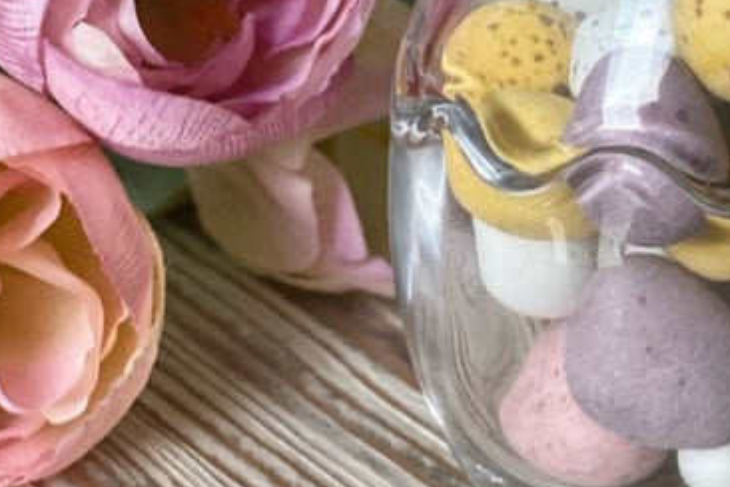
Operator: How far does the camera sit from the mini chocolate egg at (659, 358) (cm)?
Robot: 38.0 centimeters
